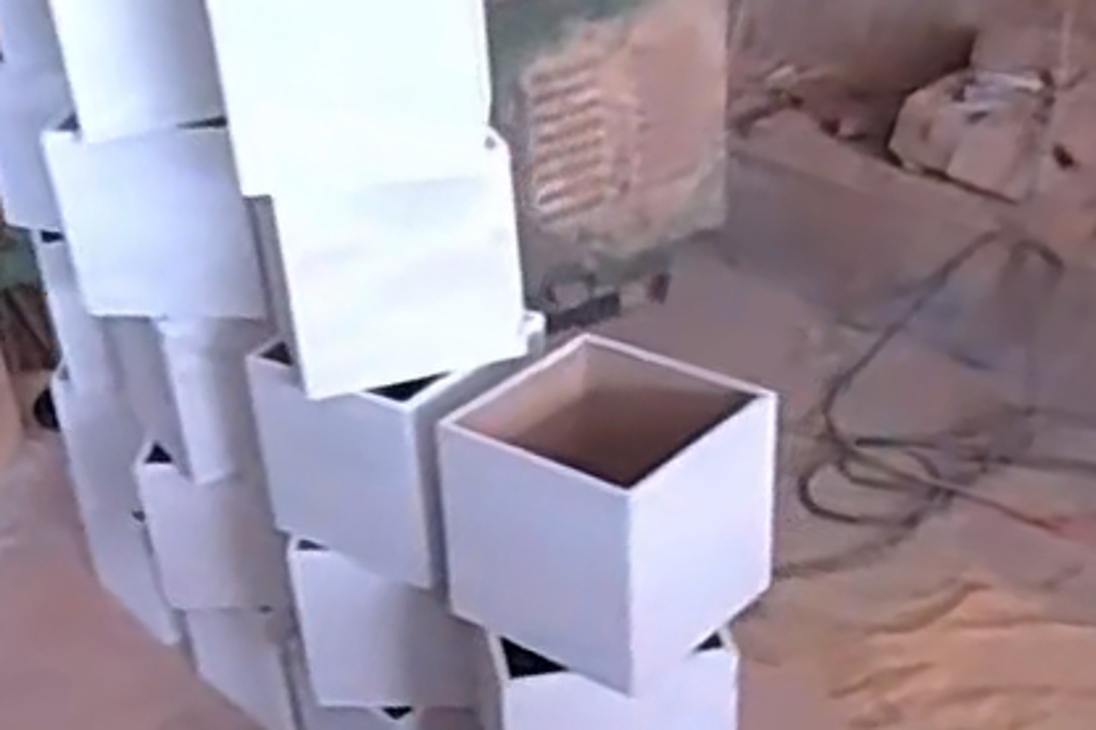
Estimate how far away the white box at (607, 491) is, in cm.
75.4
